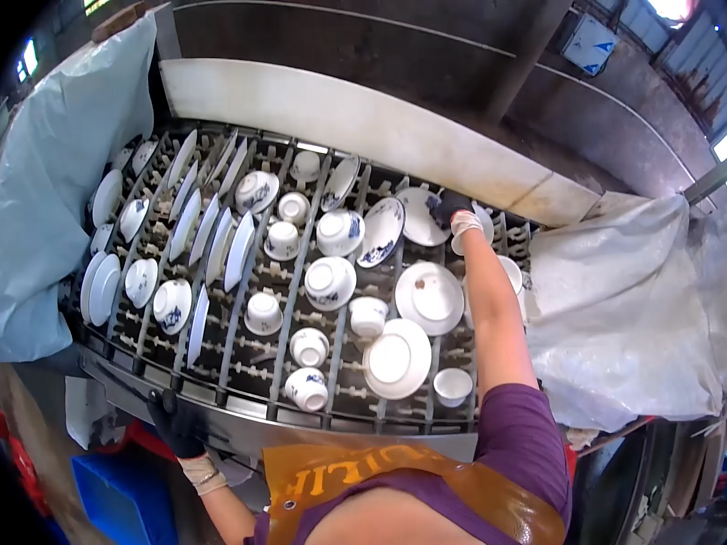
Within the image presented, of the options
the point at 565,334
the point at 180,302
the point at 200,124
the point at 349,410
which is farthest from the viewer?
the point at 349,410

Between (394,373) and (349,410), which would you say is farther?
(349,410)

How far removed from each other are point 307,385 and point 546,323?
0.556m

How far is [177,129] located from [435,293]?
865 millimetres

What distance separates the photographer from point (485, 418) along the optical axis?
0.253 metres

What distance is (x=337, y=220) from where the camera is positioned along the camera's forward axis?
0.564 m

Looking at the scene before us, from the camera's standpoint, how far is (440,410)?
0.720m

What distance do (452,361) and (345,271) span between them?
0.318 meters

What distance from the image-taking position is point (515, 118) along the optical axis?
2.011 m

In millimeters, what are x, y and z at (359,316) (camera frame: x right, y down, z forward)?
(-8, 82, 516)

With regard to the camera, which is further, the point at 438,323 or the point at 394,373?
the point at 438,323

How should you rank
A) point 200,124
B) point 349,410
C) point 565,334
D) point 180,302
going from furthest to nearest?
point 349,410 > point 200,124 > point 565,334 > point 180,302

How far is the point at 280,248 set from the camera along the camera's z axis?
1.825 feet

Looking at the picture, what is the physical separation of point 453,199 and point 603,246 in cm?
47.8

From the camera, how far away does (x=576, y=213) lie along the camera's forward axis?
60.6cm

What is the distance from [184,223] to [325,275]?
29.0 centimetres

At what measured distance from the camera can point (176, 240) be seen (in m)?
0.429

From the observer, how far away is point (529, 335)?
58.4 centimetres

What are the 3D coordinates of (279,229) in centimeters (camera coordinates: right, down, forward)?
(-17.4, -8.7, 55.1)

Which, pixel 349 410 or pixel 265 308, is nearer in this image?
pixel 265 308

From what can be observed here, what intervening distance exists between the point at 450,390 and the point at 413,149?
53.1 centimetres

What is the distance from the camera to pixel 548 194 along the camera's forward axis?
1.915 ft

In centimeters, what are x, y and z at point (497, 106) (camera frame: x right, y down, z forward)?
(119.9, -154.7, 202.4)
